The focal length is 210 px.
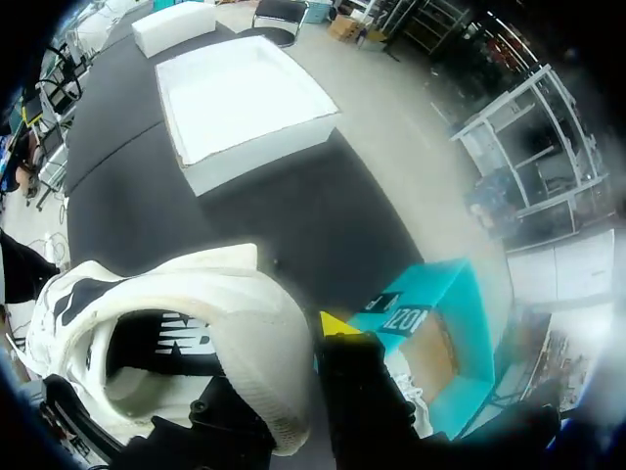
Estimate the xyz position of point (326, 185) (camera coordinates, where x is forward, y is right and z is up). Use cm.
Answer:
(39.7, 3.8, 9.9)

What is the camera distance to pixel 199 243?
31.9 cm

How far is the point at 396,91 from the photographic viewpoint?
1760mm

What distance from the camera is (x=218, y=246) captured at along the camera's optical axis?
1.073 feet

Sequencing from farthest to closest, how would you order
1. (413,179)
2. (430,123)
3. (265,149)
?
(430,123) → (413,179) → (265,149)

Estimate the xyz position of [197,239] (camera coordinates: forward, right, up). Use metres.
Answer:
(0.320, -0.188, -0.005)

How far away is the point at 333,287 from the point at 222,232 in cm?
21.6

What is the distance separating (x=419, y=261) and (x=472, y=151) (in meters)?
2.356

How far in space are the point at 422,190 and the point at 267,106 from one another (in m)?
1.559

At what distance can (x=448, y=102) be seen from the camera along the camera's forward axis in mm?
2114

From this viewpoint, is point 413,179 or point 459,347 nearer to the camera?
point 459,347

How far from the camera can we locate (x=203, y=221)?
0.329 metres

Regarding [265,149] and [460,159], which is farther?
[460,159]

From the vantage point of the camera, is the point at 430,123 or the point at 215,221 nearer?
the point at 215,221

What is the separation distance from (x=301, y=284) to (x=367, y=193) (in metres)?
0.231

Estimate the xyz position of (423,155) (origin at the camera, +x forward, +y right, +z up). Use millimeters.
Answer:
(1581, 1073, 746)

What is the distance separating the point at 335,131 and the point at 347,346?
1.516 feet

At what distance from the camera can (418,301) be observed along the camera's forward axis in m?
0.256

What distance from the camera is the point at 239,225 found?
0.342 m

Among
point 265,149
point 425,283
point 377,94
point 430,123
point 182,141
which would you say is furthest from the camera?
point 430,123

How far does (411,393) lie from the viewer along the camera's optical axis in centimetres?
24.5

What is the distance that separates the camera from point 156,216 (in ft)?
1.007

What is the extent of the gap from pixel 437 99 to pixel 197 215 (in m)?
3.296
